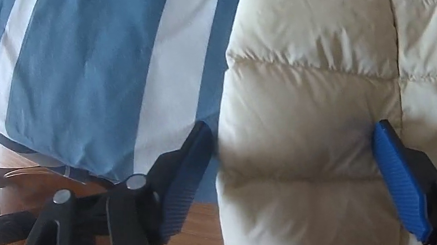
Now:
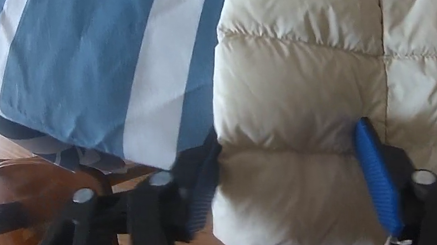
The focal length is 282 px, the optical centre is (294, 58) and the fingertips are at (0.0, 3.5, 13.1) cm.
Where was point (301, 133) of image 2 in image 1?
[313, 162]
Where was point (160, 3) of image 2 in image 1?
[166, 26]
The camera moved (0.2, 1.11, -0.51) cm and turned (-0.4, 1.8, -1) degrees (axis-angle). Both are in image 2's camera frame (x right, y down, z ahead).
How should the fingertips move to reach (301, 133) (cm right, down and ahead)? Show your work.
In image 1: (313, 162)
Lens distortion: too large to triangulate
Depth: about 10.3 cm
Right of the camera: about 0.3 cm
Down from the camera: about 2.9 cm
From the fingertips = (right, down, depth) - fingertips = (0.3, 2.9, 10.3) - (0.0, 3.5, 13.1) = (0.3, -0.6, -2.8) cm
Between the fingers? maybe
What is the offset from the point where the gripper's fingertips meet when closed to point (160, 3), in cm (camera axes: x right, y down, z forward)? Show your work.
In image 1: (166, 26)
Lens distortion: too large to triangulate
Depth: about 14.2 cm
Right of the camera: about -7.5 cm
Down from the camera: about -3.1 cm
From the fingertips = (right, down, depth) - fingertips = (-7.5, -3.1, 14.2) - (0.0, 3.5, 13.1) = (-7.5, -6.6, 1.1) cm
Between the fingers? no
